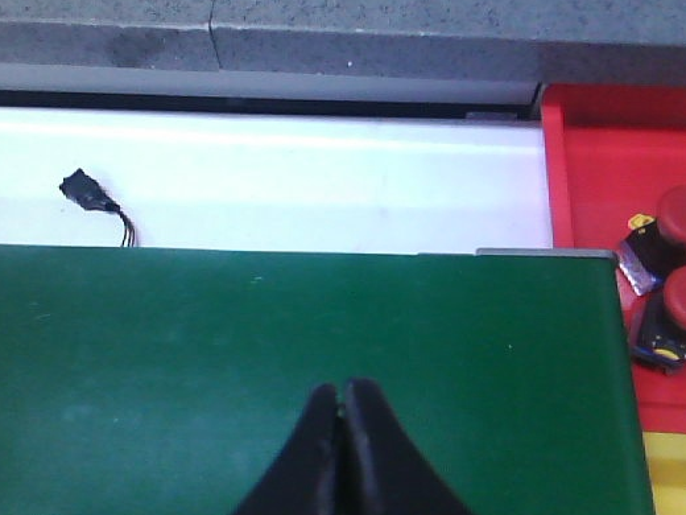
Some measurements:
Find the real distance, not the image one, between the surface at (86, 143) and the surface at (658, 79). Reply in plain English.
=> About 40.7 centimetres.
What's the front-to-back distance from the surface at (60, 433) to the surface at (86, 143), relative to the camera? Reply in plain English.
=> Something like 16.6 centimetres.
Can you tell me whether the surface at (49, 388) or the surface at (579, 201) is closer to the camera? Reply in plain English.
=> The closer one is the surface at (49, 388).
